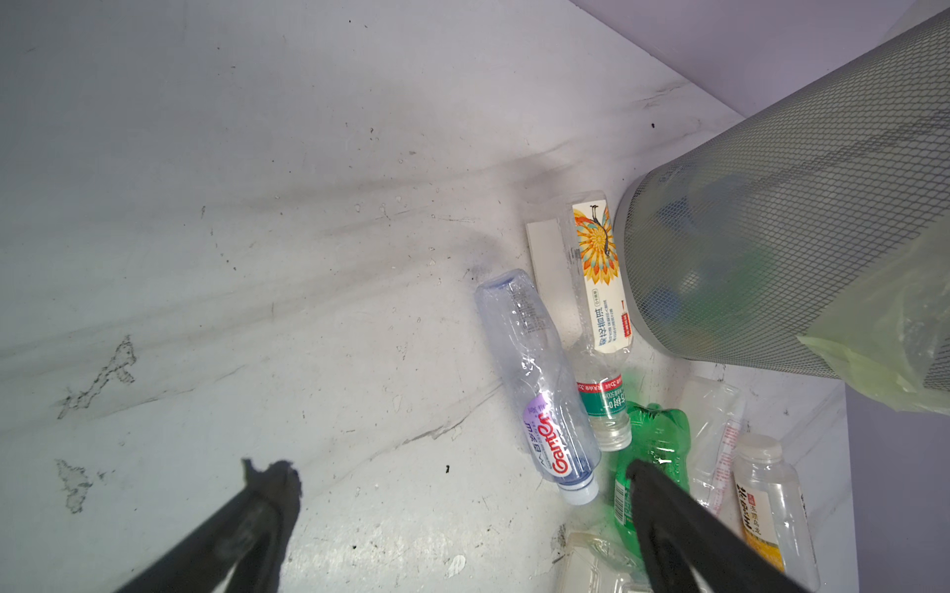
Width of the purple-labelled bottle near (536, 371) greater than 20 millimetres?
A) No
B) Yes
B) Yes
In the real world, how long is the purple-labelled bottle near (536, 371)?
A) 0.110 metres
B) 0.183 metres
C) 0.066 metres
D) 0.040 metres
B) 0.183 metres
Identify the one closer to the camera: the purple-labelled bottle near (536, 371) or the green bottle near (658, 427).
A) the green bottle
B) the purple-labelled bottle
B) the purple-labelled bottle
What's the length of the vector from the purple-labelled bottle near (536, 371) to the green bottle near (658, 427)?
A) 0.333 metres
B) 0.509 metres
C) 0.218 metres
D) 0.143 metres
D) 0.143 metres
